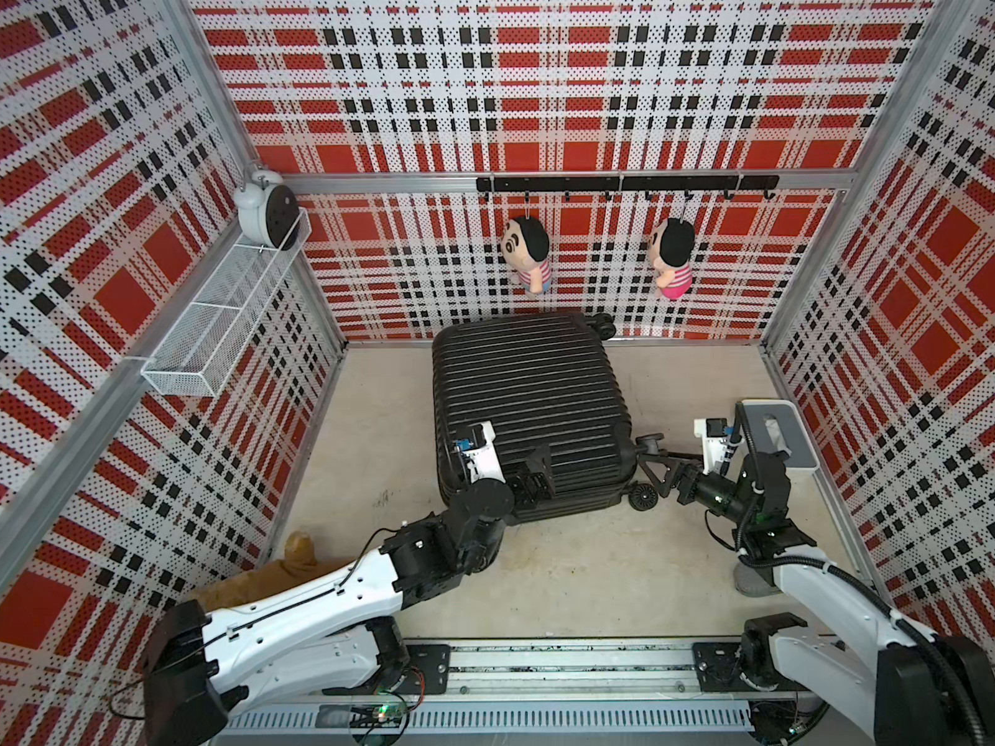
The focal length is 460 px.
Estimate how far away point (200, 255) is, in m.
0.774
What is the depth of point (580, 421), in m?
0.811
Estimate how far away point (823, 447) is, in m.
1.070
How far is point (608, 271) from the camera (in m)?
1.134
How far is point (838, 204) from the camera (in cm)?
95.1
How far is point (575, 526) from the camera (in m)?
0.889
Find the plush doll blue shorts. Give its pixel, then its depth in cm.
(527, 242), 93.0 cm
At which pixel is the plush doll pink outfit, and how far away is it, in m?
(672, 243), 0.957 m
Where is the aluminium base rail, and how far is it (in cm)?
(425, 686), 73.0 cm
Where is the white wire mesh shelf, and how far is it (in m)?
(197, 357), 0.697 m
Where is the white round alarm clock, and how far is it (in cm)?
(269, 213), 79.1 cm
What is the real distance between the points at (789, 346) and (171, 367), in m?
1.321
